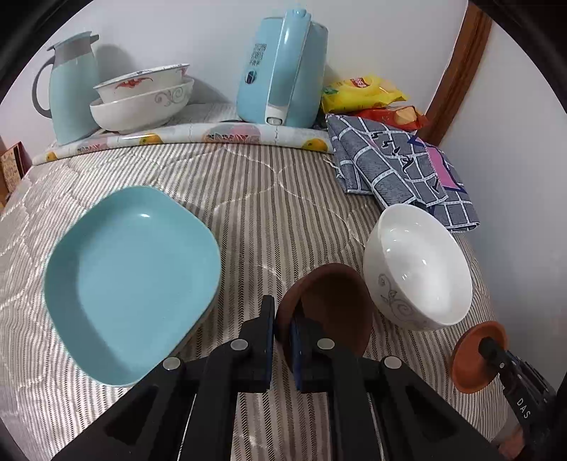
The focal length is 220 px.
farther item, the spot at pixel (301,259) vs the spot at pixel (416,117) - The spot at pixel (416,117).
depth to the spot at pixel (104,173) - 218 mm.
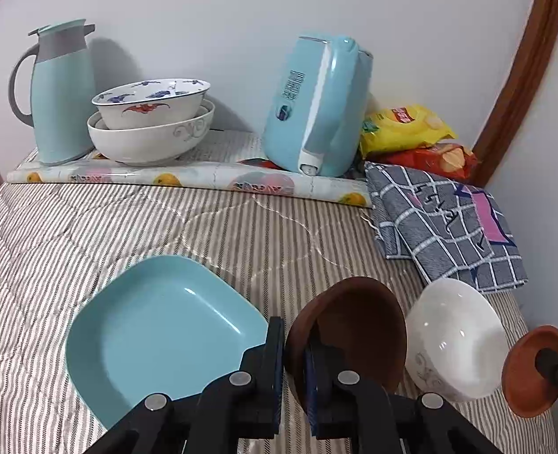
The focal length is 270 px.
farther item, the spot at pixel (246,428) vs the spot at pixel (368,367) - The spot at pixel (368,367).
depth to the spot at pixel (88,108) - 335 mm.
